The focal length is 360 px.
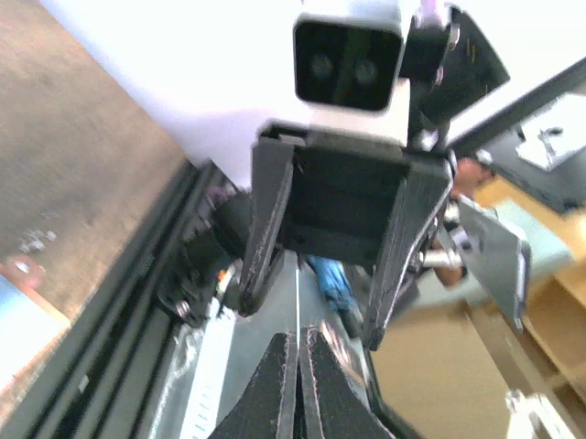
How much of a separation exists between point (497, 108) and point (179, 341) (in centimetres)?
69.0

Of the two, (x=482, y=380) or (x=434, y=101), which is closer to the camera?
(x=434, y=101)

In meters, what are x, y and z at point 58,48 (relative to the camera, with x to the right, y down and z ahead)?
(-0.347, -0.254, 0.515)

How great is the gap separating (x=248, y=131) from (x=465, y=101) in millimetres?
543

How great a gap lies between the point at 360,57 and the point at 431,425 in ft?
10.484

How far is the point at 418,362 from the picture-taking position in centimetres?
315.4

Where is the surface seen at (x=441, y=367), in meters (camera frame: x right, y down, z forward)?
(1.243, 1.239, 3.050)

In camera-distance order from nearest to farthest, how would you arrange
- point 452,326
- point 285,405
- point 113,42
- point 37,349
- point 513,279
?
1. point 285,405
2. point 37,349
3. point 113,42
4. point 513,279
5. point 452,326

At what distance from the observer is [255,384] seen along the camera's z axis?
0.065 metres

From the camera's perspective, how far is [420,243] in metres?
0.147

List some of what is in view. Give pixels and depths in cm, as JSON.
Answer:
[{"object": "card holder", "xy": [494, 252], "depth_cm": 75.6}]

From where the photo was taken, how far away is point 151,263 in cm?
42.8

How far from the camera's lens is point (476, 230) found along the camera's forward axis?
0.849 metres

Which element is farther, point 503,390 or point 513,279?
point 503,390

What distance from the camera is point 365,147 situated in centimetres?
17.3

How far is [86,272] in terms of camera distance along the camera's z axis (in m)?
0.345

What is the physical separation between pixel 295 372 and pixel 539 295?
13.714 feet

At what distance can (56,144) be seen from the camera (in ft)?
1.333
